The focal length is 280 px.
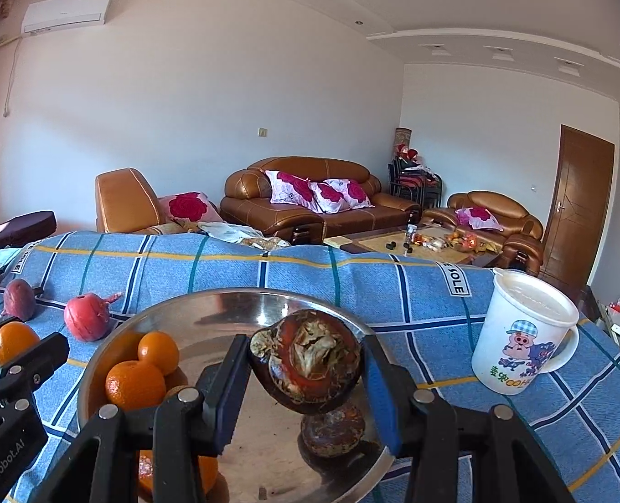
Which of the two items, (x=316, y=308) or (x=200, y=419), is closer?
(x=200, y=419)

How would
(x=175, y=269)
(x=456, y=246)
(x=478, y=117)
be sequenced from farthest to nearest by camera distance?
(x=478, y=117), (x=456, y=246), (x=175, y=269)

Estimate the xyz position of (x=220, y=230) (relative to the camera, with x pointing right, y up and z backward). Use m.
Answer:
(-0.489, 0.122, -1.489)

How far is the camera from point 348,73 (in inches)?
124.59

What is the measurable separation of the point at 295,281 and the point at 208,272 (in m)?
0.095

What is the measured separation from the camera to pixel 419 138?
3976 millimetres

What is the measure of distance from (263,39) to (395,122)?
2.582 m

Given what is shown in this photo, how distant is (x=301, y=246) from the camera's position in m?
0.336

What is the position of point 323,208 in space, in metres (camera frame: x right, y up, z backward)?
(0.121, 0.388, -2.491)

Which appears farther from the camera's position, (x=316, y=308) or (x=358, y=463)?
(x=316, y=308)

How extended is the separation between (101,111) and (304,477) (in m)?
2.580

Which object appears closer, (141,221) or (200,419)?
(200,419)

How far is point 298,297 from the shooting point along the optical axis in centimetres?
27.1

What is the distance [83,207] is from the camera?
174.3 centimetres

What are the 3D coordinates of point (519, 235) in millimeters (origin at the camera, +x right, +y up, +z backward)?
(2422, 227, -2570)

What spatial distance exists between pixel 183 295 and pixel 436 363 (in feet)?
0.857

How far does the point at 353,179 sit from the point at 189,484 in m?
3.457

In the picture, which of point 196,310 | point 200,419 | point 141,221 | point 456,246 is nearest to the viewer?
point 200,419

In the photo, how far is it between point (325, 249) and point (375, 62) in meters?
4.277

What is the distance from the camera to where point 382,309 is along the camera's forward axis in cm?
28.8

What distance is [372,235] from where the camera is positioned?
6.027ft

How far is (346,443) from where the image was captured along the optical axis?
0.138 m

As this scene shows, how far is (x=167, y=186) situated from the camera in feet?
7.307
